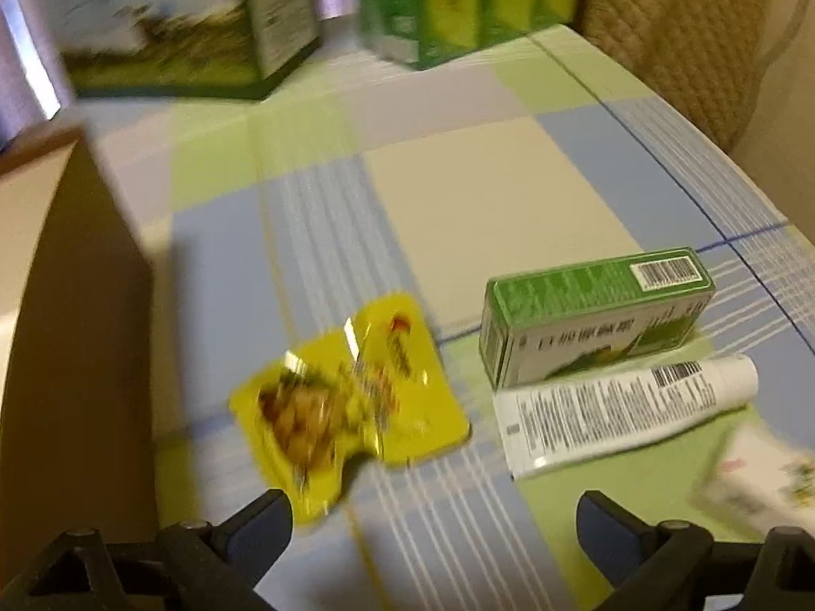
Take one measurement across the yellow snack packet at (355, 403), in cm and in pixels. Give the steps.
Physical span ≈ 10.2 cm
Edge pixels: (254, 457), (439, 360)
Apparent span = √((439 − 254)² + (457 − 360)²) = 209 px
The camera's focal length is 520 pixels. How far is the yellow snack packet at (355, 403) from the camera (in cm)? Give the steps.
Depth = focal length × physical span / apparent span = 520 × 10.2 / 209 = 25.4 cm
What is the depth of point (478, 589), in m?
0.210
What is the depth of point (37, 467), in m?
0.128
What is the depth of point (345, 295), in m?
0.287
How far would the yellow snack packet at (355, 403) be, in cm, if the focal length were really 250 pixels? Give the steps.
Depth = focal length × physical span / apparent span = 250 × 10.2 / 209 = 12.2 cm
